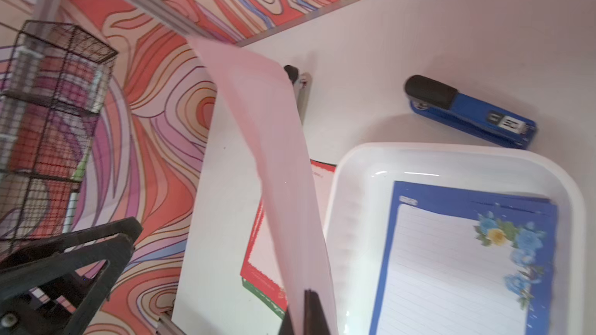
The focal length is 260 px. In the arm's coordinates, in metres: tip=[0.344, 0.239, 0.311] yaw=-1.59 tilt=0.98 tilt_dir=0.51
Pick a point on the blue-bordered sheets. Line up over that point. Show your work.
Blue-bordered sheets: pixel (461, 280)
Where the gripper would land: (453, 272)
Error right in the image: about 0.007 m
Error up in the image: about -0.008 m
Image right, in the arm's axes = (cos(yaw), sin(yaw)) = (cos(-1.59), sin(-1.59)) = (-0.019, -1.000)
Image up, in the arm's axes = (-sin(yaw), cos(yaw)) = (1.000, -0.019)
Move = error right * image right + error up * image up = 0.007 * (-0.019, -1.000) + (-0.008) * (1.000, -0.019) = (-0.008, -0.007) m
Goal = tip + move = (0.344, 0.239) + (-0.008, -0.007) = (0.336, 0.232) m
Length of the move = sqrt((-0.008)^2 + (-0.007)^2) = 0.011 m
Lined up before the move (within 0.02 m)? 0.011 < 0.02, so yes
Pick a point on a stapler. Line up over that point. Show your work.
Stapler: pixel (469, 112)
Where the gripper would land: (453, 272)
Error right in the image: about 0.051 m
Error up in the image: about 0.172 m
Image right, in the arm's axes = (cos(yaw), sin(yaw)) = (cos(-1.59), sin(-1.59)) = (-0.019, -1.000)
Image up, in the arm's axes = (-sin(yaw), cos(yaw)) = (1.000, -0.019)
Move = error right * image right + error up * image up = 0.051 * (-0.019, -1.000) + 0.172 * (1.000, -0.019) = (0.171, -0.054) m
Goal = tip + move = (0.344, 0.239) + (0.171, -0.054) = (0.515, 0.185) m
Length of the move = sqrt(0.171^2 + (-0.054)^2) = 0.179 m
Lined up before the move (within 0.02 m)? 0.179 >= 0.02, so no
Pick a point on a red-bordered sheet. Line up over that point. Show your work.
Red-bordered sheet: pixel (266, 256)
Where the gripper would land: (453, 272)
Error right in the image: about -0.331 m
Error up in the image: about 0.015 m
Image right, in the arm's axes = (cos(yaw), sin(yaw)) = (cos(-1.59), sin(-1.59)) = (-0.019, -1.000)
Image up, in the arm's axes = (-sin(yaw), cos(yaw)) = (1.000, -0.019)
Move = error right * image right + error up * image up = -0.331 * (-0.019, -1.000) + 0.015 * (1.000, -0.019) = (0.021, 0.331) m
Goal = tip + move = (0.344, 0.239) + (0.021, 0.331) = (0.365, 0.570) m
Length of the move = sqrt(0.021^2 + 0.331^2) = 0.332 m
Lined up before the move (within 0.02 m)? 0.332 >= 0.02, so no
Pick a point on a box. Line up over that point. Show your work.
Box: pixel (569, 208)
Where the gripper would land: (453, 272)
Error right in the image: about 0.111 m
Error up in the image: about 0.056 m
Image right, in the arm's axes = (cos(yaw), sin(yaw)) = (cos(-1.59), sin(-1.59)) = (-0.019, -1.000)
Image up, in the arm's axes = (-sin(yaw), cos(yaw)) = (1.000, -0.019)
Move = error right * image right + error up * image up = 0.111 * (-0.019, -1.000) + 0.056 * (1.000, -0.019) = (0.054, -0.112) m
Goal = tip + move = (0.344, 0.239) + (0.054, -0.112) = (0.398, 0.127) m
Length of the move = sqrt(0.054^2 + (-0.112)^2) = 0.124 m
Lined up before the move (within 0.02 m)? 0.124 >= 0.02, so no
